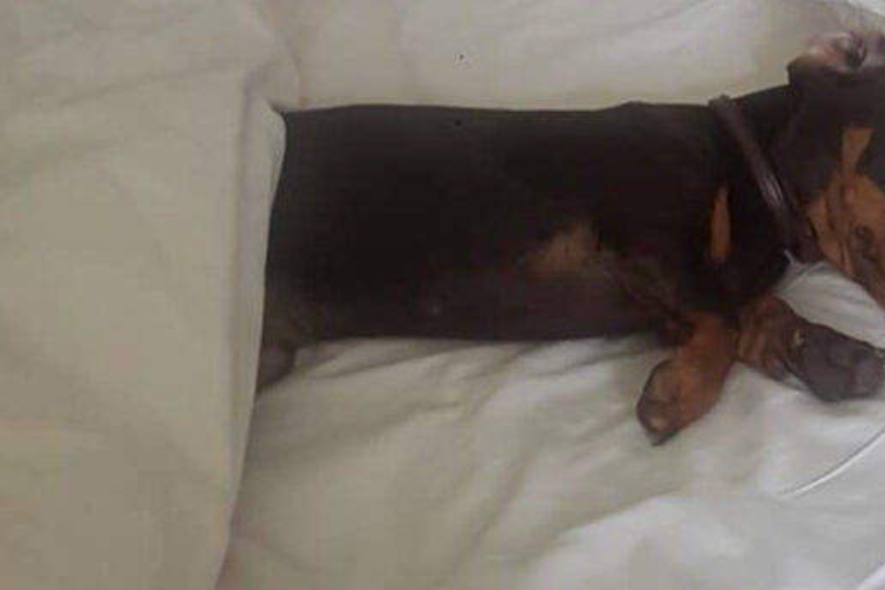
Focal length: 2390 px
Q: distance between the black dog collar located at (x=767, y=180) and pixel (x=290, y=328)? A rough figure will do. 0.3 m
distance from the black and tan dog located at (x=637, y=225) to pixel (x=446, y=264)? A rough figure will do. I get 0.1 m.
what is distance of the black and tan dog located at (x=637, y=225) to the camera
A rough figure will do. 1.4 m or so.
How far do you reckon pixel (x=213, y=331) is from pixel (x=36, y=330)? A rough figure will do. About 0.1 m, straight-line.
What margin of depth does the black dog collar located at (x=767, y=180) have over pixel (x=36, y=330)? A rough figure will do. Around 0.2 m, I think.
